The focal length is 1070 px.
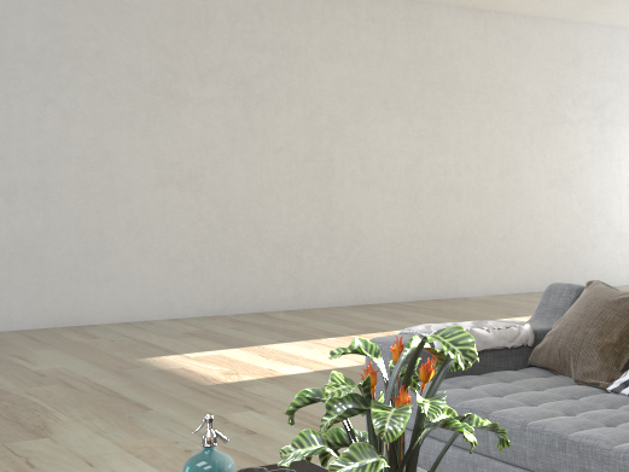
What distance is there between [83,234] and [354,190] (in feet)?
7.78

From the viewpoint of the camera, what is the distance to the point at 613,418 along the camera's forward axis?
2953 mm

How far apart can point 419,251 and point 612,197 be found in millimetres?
2517

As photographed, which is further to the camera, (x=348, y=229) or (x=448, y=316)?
(x=348, y=229)

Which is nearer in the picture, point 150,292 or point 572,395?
point 572,395

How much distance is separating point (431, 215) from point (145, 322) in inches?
113

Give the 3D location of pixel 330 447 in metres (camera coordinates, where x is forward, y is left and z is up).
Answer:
(1.95, -0.03, -0.38)

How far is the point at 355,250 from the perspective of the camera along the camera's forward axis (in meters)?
9.65

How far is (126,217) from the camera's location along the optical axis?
869cm

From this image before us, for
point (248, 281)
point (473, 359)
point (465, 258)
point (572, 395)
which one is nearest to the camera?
point (473, 359)

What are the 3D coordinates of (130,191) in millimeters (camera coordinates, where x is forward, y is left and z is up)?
(8702, 1398, 346)

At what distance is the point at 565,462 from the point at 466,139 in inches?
297

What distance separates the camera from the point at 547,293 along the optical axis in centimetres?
411

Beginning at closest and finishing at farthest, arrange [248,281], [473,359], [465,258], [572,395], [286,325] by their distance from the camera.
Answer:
[473,359] < [572,395] < [286,325] < [248,281] < [465,258]

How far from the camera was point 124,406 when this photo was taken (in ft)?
17.8

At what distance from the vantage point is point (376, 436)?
196 cm

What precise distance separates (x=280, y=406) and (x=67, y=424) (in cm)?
96

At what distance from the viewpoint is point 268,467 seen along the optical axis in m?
2.88

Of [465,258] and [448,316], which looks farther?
[465,258]

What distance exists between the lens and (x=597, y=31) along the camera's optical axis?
10.9 metres

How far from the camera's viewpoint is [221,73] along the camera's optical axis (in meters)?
9.01

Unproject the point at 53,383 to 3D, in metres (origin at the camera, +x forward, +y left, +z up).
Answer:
(6.10, 1.38, -0.79)

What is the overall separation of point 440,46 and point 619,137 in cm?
246
